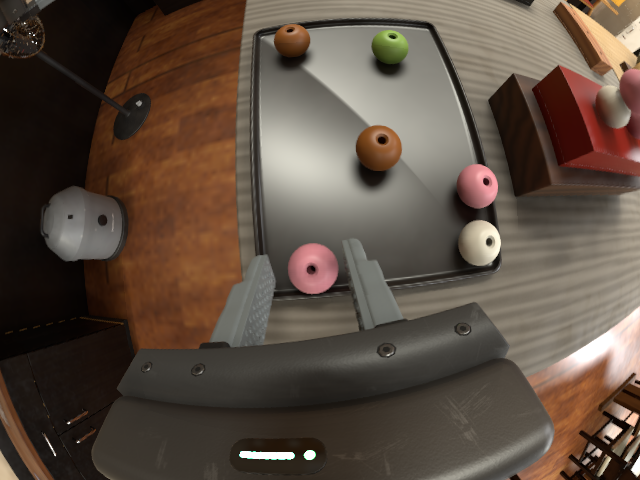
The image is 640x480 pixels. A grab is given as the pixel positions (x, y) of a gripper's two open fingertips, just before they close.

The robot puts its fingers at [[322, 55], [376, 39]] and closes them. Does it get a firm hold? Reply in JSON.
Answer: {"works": false, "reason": "slips"}

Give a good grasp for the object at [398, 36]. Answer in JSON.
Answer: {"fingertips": [[358, 47], [416, 64]]}

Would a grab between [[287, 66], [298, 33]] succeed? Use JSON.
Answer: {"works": true}

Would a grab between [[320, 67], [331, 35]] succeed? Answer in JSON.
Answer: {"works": false, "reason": "misses"}

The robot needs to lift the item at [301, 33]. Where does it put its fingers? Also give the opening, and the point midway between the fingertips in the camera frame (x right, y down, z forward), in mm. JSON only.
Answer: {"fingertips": [[269, 47], [319, 48]], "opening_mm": 46, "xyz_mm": [-24, -175, 182]}

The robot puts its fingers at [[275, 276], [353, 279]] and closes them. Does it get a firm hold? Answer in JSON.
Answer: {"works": true}

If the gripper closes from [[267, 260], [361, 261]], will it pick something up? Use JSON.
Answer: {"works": true}

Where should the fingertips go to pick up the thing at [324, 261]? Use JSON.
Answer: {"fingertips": [[288, 237], [340, 295]]}

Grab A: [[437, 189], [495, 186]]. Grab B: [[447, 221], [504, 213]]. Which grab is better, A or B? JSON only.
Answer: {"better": "A", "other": "slips"}

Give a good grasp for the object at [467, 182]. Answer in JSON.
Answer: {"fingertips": [[426, 181], [504, 195]]}

